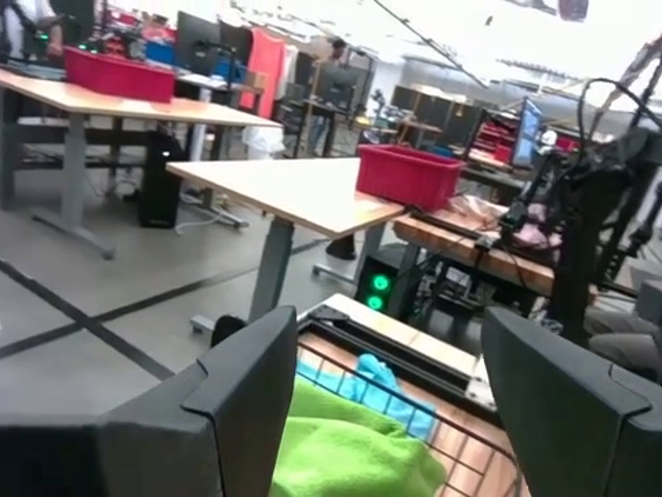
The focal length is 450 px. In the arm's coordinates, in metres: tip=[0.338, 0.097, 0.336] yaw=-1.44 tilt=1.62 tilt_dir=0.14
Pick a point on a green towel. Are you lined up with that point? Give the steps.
Green towel: at (349, 456)
Spot straight below the gripper: below the picture
Gap right in the picture ≈ 0.042 m
Gap up in the picture ≈ 0.209 m
Picture right, in the arm's axes = (cos(yaw), sin(yaw)) = (cos(-1.44), sin(-1.44)) = (0.130, -0.991)
Picture up, in the arm's axes = (-sin(yaw), cos(yaw)) = (0.991, 0.130)
Move = gap right × picture right + gap up × picture up = 0.042 × (0.130, -0.991) + 0.209 × (0.991, 0.130) = (0.213, -0.014) m
New position = tip + move = (0.338, 0.097) + (0.213, -0.014) = (0.551, 0.083) m
Distance to move = √(0.213² + (-0.014)²) = 0.213 m
Lined up (within 0.02 m)? 0.213 ≥ 0.02, so no
